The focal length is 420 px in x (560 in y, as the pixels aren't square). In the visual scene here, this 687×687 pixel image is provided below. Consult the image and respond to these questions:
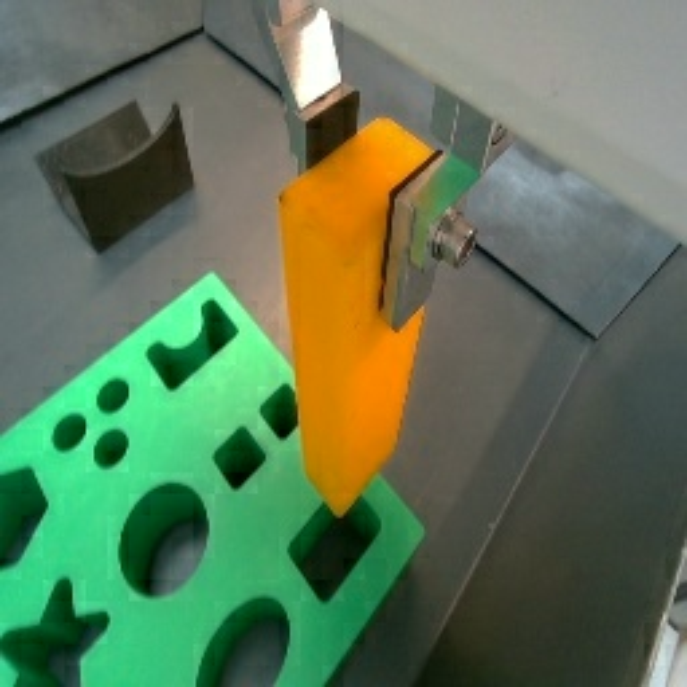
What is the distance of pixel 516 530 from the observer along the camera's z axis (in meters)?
0.288

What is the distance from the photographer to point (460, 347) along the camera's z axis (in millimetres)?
390

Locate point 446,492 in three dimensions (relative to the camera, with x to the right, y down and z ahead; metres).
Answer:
(0.087, 0.085, 0.326)

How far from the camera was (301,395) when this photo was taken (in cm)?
18.4

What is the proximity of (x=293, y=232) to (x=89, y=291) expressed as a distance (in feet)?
1.164

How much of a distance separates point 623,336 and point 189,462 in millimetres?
348

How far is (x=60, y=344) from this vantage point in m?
0.375

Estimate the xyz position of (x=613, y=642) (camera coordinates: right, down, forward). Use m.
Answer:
(0.110, 0.088, 0.164)

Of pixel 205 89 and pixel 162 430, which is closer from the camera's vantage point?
pixel 162 430

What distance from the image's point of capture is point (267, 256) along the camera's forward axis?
43.4 centimetres

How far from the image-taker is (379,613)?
0.937 ft

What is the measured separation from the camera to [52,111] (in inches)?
21.13

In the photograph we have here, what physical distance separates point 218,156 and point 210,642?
40.8 cm

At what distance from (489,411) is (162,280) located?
322 mm

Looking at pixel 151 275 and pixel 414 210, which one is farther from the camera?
pixel 151 275

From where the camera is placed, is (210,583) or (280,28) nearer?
(280,28)

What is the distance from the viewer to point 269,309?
0.402m

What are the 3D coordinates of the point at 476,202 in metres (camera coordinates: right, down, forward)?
(0.151, -0.116, 0.449)

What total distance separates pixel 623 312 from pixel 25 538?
507 millimetres

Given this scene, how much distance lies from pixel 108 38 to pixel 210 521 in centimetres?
55.8

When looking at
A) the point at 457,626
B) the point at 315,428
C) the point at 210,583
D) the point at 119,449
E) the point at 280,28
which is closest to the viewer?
the point at 280,28

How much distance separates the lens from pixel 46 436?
0.922 feet

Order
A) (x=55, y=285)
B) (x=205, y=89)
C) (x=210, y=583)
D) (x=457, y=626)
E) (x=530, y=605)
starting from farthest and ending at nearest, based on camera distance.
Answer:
(x=205, y=89), (x=55, y=285), (x=457, y=626), (x=210, y=583), (x=530, y=605)
